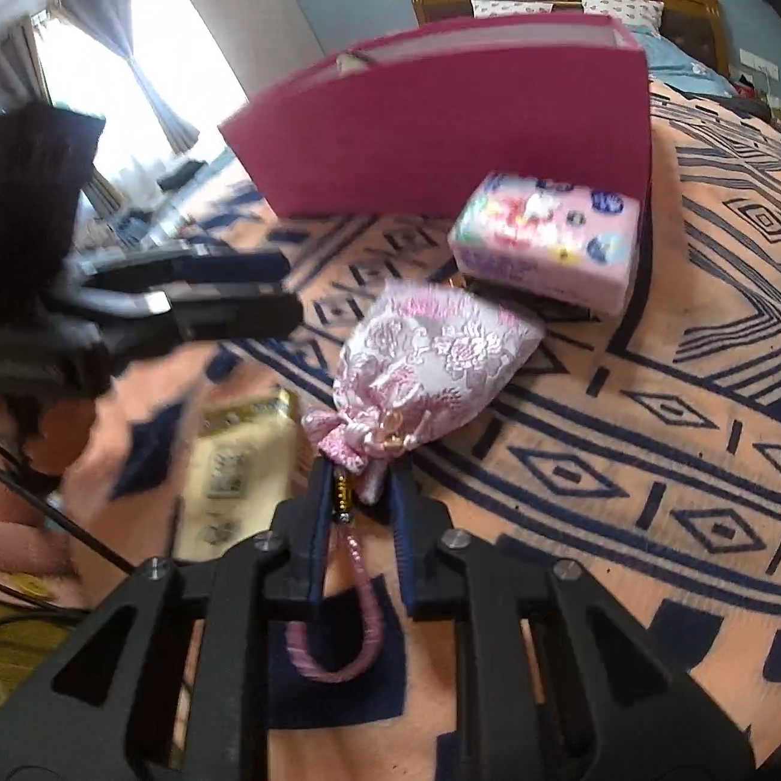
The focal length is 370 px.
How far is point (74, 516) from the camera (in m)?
0.19
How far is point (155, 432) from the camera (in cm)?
20.7
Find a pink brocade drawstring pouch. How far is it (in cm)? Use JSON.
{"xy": [429, 367], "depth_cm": 12.3}
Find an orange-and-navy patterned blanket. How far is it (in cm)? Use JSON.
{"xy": [675, 361], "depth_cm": 11.3}
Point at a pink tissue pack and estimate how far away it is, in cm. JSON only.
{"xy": [546, 241], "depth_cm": 11.7}
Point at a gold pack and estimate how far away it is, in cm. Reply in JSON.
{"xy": [237, 463], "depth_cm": 13.9}
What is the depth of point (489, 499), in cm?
12.0
